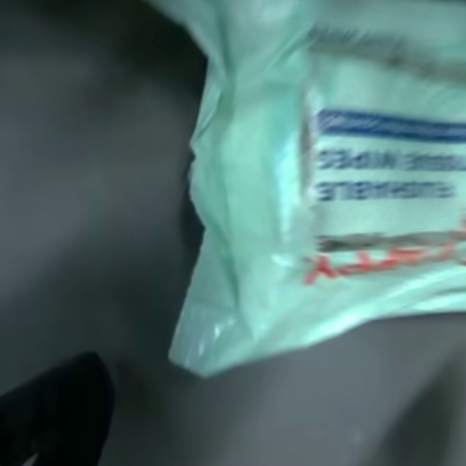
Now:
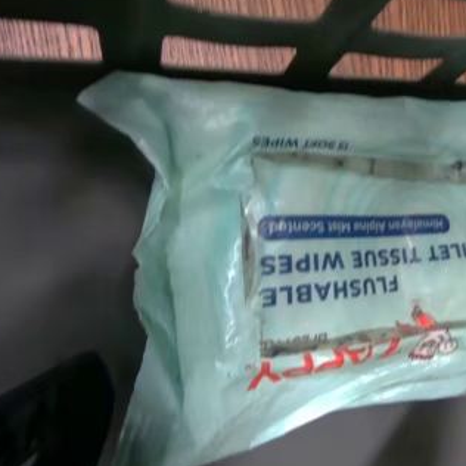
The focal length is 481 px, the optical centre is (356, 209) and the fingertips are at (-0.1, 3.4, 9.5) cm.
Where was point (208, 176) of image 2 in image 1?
[264, 68]
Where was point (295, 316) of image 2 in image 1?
[352, 212]
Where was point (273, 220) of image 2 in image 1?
[330, 114]
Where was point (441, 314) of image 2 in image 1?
out of view
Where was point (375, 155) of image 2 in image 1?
[430, 58]
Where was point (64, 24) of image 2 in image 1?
out of view
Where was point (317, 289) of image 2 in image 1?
[373, 187]
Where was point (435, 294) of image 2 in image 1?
out of view
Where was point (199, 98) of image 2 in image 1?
out of view
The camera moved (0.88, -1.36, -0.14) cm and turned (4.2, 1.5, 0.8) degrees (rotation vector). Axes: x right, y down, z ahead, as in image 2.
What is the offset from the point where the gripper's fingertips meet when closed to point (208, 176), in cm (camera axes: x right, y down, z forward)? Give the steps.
In image 1: (264, 68)
Lens distortion: small
Without the rotation = (264, 68) rotated by (-4.2, -1.5, -0.8) degrees = (251, 106)
Shift in y = 106 − 176 = -70 px
Pixels from centre = 106 − 209 = -103 px
Depth = (focal length × move down − pixels from centre × move ahead) ÷ shift = (481 × (-1.36) − (-103) × (-0.14)) ÷ (-70) = (-654.16 − 14.42) ÷ (-70) = -668.58 ÷ (-70) = 9.6 cm
Right of the camera = (x − centre x) × depth ÷ focal length = (208 − 356) × 9.6 ÷ 481 = -3.0 cm
Down from the camera = (y − centre y) × depth ÷ focal length = (176 − 209) × 9.6 ÷ 481 = -0.7 cm
Offset = (right, down, depth) − fingertips = (-3.0, -0.7, 9.6) − (-0.1, 3.4, 9.5) = (-2.9, -4.1, 0.1) cm
Is that point where the fingertips would close? no
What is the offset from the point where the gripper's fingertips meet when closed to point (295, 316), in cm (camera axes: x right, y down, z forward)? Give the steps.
In image 1: (352, 212)
Lens distortion: small
Without the rotation = (352, 212) rotated by (-4.2, -1.5, -0.8) degrees = (340, 247)
Shift in y = 247 − 316 = -69 px
Pixels from centre = 247 − 209 = 38 px
Depth = (focal length × move down − pixels from centre × move ahead) ÷ shift = (481 × (-1.36) − 38 × (-0.14)) ÷ (-69) = (-654.16 − (-5.32)) ÷ (-69) = -648.84 ÷ (-69) = 9.4 cm
Right of the camera = (x − centre x) × depth ÷ focal length = (295 − 356) × 9.4 ÷ 481 = -1.2 cm
Down from the camera = (y − centre y) × depth ÷ focal length = (316 − 209) × 9.4 ÷ 481 = 2.1 cm
Offset = (right, down, depth) − fingertips = (-1.2, 2.1, 9.4) − (-0.1, 3.4, 9.5) = (-1.1, -1.3, -0.1) cm
Is that point where the fingertips would close? maybe
